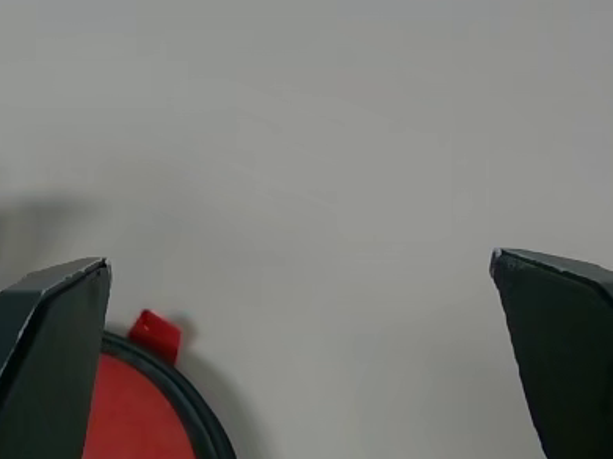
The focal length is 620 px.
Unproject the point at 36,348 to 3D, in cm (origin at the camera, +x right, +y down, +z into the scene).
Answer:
(-3.1, 1.4, 6.8)

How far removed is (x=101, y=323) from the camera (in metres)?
0.10

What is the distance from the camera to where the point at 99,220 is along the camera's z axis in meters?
0.31

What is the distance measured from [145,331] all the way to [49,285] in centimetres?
19.3

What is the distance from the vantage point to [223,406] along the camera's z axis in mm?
252

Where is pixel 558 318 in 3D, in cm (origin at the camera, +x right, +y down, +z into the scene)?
(3.4, 1.2, 8.9)

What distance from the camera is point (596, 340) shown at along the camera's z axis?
81 millimetres

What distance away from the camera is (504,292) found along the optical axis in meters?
0.10

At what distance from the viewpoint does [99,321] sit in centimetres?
9.6

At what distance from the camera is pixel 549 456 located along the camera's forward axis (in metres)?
0.09

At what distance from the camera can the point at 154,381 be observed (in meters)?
0.25

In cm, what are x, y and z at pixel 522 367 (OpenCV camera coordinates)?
(3.3, 2.1, 10.0)

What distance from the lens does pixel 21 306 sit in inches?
2.83
